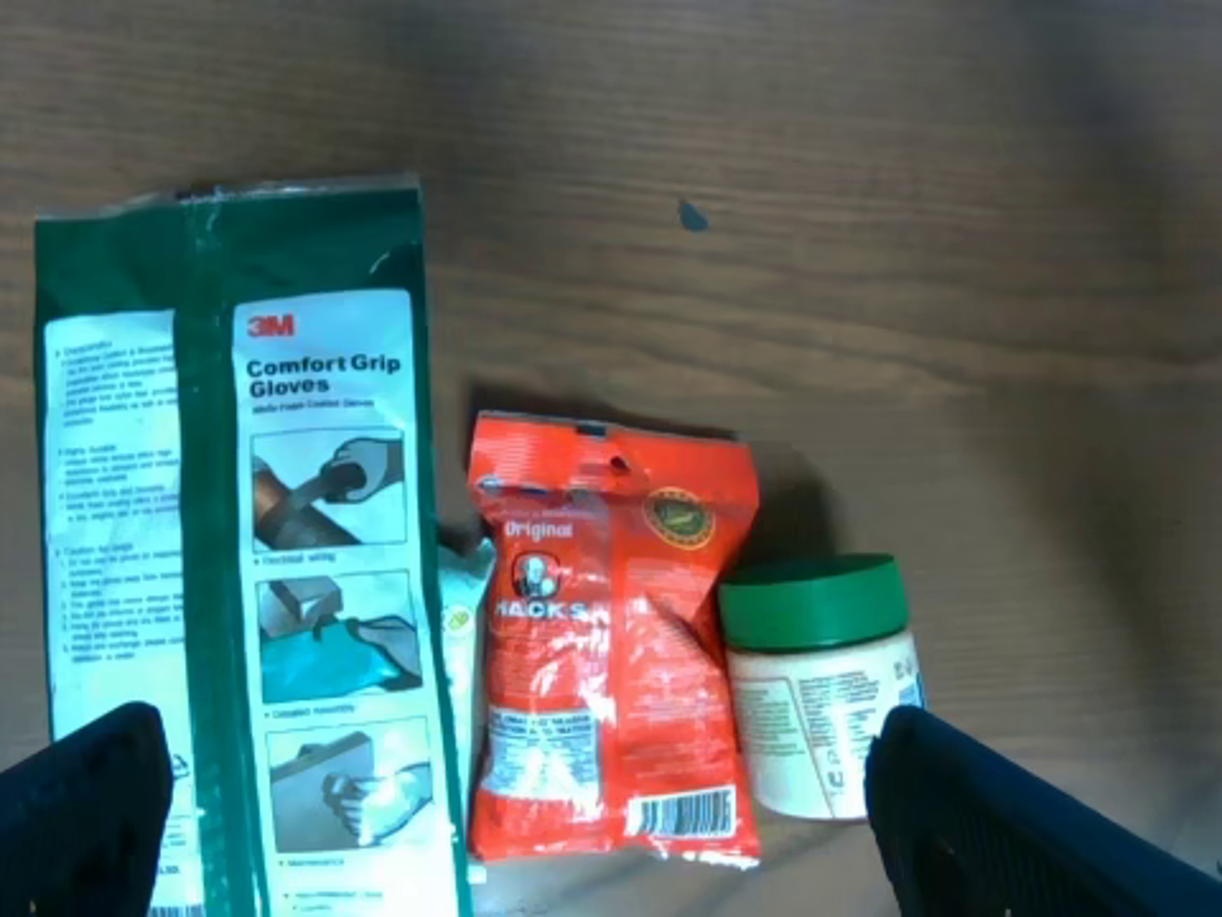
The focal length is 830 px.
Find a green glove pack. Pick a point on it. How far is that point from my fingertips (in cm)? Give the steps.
Where the fingertips would meet: pixel (505, 753), depth: about 9.5 cm
Green glove pack: pixel (232, 301), depth: about 28.1 cm
Forward = object depth - fingertip depth = 28.1 - 9.5 = 18.6 cm
Right of the fingertips: about -9.5 cm
Down from the fingertips: about -8.8 cm
Straight-line distance = sqrt(forward^2 + right^2 + down^2) = sqrt(18.6^2 + (-9.5)^2 + (-8.8)^2) = 22.7 cm
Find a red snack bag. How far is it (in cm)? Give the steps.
Position in the image: (617, 505)
Edge pixels: (613, 426), (613, 846)
Size in pixels = 846 - 426 = 420 px
Real size: about 15.3 cm
Distance = focal length * real size / size in pixels = 830 * 15.3 / 420 = 30.2 cm
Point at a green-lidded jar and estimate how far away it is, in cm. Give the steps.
Position in the image: (815, 612)
Edge pixels: (737, 703), (920, 674)
Size in pixels = sqrt((920 - 737)^2 + (703 - 674)^2) = 185 px
Real size: about 6.4 cm
Distance = focal length * real size / size in pixels = 830 * 6.4 / 185 = 28.7 cm
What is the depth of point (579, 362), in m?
0.335
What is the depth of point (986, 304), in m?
0.379
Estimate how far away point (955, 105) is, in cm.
38.6
